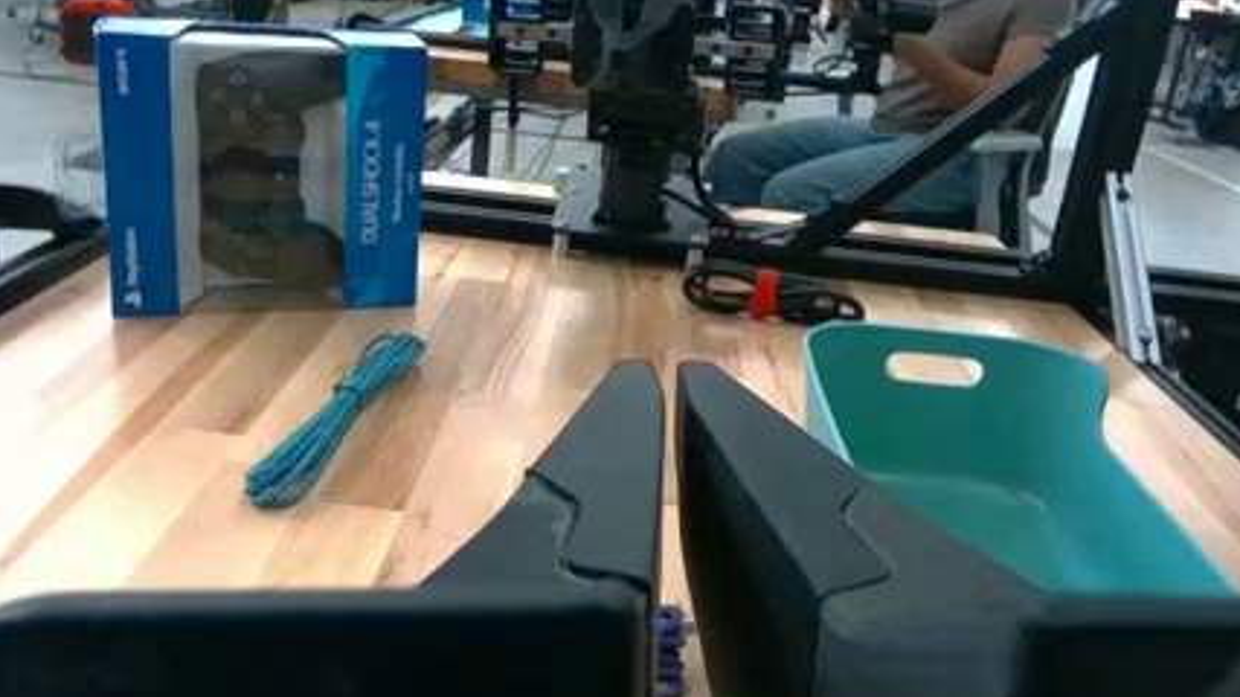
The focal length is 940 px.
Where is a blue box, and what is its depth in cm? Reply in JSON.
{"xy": [259, 117], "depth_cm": 55.0}
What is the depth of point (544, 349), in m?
0.567
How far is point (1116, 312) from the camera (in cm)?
67.6
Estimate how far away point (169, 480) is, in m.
0.406
